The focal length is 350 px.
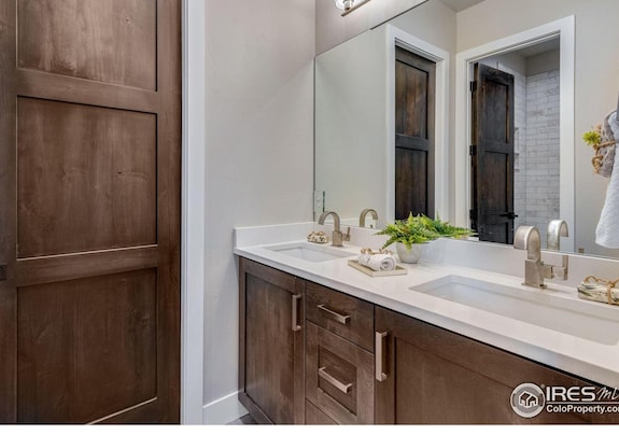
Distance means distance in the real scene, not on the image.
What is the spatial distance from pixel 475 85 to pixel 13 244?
1813 mm

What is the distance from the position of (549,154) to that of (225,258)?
1.38 m

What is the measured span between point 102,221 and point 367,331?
110cm

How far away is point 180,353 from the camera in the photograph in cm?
158

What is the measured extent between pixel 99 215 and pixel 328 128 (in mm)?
1223

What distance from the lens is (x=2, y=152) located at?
45.3 inches

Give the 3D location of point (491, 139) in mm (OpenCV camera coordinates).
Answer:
(696, -301, 1343)

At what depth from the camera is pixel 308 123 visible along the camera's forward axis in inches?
77.9

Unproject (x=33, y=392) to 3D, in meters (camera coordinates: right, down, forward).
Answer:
(-1.02, 0.64, 1.26)

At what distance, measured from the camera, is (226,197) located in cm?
167

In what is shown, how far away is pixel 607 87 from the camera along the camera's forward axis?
106 centimetres

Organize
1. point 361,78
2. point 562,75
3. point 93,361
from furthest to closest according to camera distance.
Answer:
point 361,78, point 93,361, point 562,75

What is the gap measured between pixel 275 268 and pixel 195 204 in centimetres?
47

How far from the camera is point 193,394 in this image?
5.19ft

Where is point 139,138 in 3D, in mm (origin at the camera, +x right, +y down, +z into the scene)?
(-720, -335, 1431)

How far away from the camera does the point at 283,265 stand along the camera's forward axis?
4.55 ft

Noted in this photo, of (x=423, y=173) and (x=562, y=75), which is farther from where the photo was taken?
(x=423, y=173)

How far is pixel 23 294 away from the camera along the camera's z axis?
1222 mm

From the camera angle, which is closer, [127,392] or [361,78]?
[127,392]

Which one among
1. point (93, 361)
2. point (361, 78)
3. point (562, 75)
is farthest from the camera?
point (361, 78)

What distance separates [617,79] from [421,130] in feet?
2.17

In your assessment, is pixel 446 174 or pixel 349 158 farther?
pixel 349 158

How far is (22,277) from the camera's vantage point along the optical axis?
1210 millimetres
